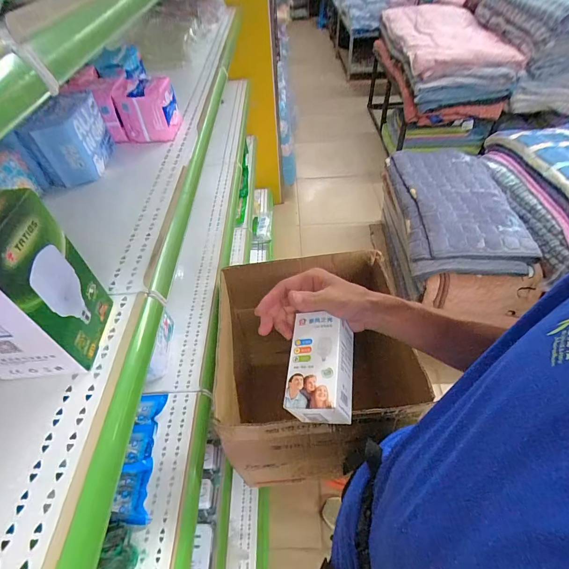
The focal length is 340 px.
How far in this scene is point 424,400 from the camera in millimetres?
606

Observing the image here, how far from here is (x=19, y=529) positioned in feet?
0.94

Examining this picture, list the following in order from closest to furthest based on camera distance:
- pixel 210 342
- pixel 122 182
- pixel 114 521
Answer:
1. pixel 114 521
2. pixel 122 182
3. pixel 210 342

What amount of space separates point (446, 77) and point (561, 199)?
105.2 cm

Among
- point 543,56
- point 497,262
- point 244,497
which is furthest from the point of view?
point 543,56

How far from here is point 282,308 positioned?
1.464 feet

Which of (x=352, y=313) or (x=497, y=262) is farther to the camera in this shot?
(x=497, y=262)

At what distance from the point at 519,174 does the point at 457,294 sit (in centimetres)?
70.4

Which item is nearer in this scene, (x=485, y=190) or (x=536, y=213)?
(x=536, y=213)

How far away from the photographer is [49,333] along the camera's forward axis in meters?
0.32

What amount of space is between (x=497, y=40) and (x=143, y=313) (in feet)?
8.42

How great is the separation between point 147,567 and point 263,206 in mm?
1990

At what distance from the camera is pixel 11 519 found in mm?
293

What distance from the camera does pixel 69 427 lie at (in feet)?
1.12

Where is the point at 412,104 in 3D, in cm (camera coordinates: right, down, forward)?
(78.1, -110.1, 205.5)

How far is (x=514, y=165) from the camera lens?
164.3 centimetres

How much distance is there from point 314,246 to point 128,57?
1491 millimetres

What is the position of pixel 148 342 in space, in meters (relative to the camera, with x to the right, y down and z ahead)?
(-0.183, 0.079, 0.454)

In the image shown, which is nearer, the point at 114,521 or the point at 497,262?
the point at 114,521

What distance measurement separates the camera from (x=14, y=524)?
0.953 feet

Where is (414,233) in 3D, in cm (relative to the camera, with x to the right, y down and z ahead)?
(57.0, -22.4, 147.3)

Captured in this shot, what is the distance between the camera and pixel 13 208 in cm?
29.5

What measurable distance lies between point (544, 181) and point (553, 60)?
1.04m
